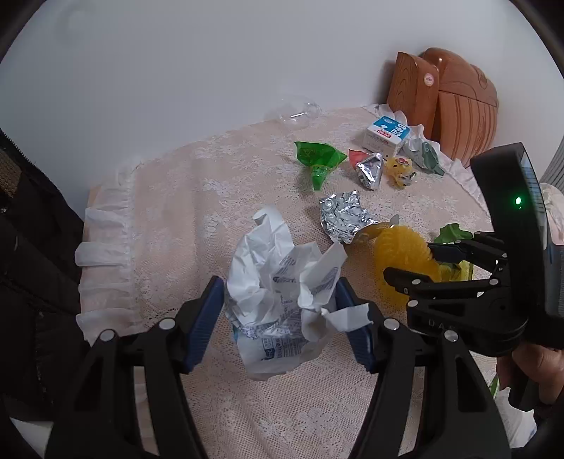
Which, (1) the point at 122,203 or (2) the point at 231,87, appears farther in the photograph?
(2) the point at 231,87

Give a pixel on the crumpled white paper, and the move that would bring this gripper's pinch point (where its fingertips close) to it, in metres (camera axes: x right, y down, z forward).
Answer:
(282, 286), offset (0.002, -0.006, -0.020)

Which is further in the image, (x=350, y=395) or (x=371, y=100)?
(x=371, y=100)

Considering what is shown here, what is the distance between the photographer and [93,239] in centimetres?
23.5

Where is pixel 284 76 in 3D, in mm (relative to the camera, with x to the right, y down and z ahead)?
(12, -301, 349)

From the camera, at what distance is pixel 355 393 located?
0.15 metres

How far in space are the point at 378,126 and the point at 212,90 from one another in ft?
1.01

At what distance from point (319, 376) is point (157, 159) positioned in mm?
411

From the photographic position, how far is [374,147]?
0.34 m

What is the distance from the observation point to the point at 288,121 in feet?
1.32

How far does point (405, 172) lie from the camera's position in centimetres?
28.2

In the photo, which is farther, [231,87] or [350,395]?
[231,87]

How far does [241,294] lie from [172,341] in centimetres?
4.2

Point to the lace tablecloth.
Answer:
[211, 197]

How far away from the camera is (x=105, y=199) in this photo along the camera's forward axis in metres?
0.28

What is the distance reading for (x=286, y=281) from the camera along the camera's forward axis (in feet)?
0.37

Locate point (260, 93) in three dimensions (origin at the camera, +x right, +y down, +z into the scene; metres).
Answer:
(-0.034, -0.262, 0.359)

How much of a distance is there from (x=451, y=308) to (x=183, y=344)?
0.14 m

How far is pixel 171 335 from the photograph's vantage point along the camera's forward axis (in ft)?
0.23
